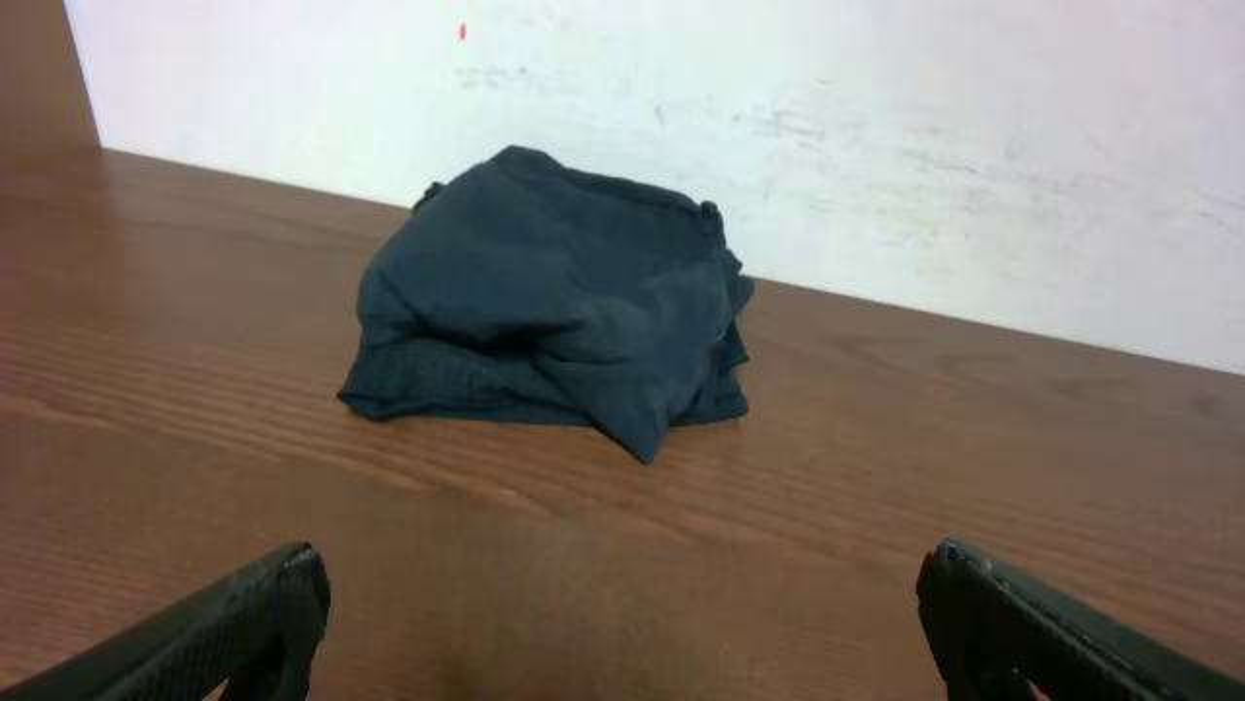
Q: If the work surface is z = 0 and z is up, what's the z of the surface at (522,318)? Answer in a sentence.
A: Measured up from the work surface, the surface at (522,318) is at 67 mm.
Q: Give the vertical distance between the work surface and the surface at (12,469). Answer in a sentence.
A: Measured up from the work surface, the surface at (12,469) is at 0 mm.
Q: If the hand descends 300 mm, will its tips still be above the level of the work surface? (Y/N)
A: N
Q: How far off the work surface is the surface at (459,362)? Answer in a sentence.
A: Measured up from the work surface, the surface at (459,362) is at 34 mm.
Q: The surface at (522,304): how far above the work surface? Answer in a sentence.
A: Relative to the work surface, the height of the surface at (522,304) is 72 mm.
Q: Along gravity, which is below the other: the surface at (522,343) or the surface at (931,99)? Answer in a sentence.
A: Of the surface at (522,343) and the surface at (931,99), the surface at (522,343) is lower.
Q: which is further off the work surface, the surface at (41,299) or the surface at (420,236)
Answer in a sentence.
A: Of the surface at (41,299) and the surface at (420,236), the surface at (420,236) is higher.
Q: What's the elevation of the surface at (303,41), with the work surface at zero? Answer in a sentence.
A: The surface at (303,41) is 132 mm above the work surface.
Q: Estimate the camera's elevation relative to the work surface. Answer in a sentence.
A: The lens's height over the work surface is 241 mm.
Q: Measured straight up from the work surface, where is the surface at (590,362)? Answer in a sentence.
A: Relative to the work surface, the height of the surface at (590,362) is 47 mm.
